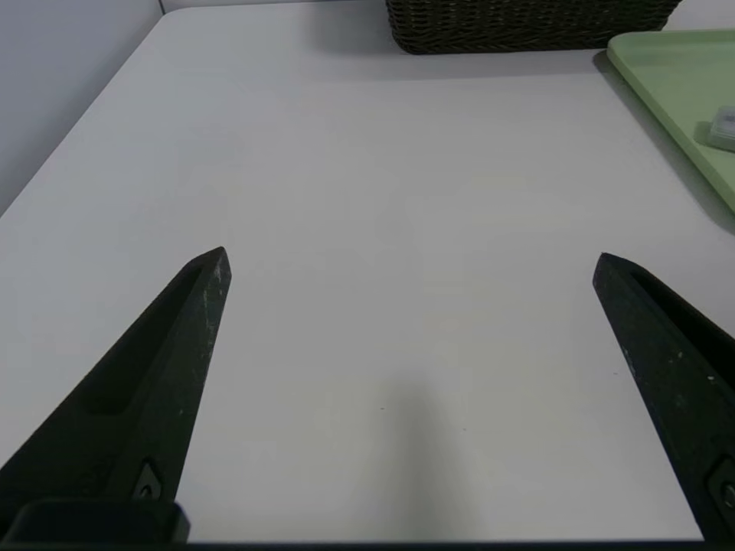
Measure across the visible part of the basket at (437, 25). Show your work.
Physical size ≈ 23.4 cm
Opposite edges: (391, 26), (662, 26)
Size in the image = 662 - 391 = 271 px
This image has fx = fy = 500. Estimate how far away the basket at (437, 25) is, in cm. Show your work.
Depth = focal length * physical size / size in the image = 500 * 23.4 / 271 = 43.2 cm
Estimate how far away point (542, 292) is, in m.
0.239
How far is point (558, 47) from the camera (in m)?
0.434
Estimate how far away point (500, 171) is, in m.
0.309
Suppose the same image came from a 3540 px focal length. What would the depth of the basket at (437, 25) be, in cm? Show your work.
Depth = focal length * physical size / size in the image = 3540 * 23.4 / 271 = 305.7 cm
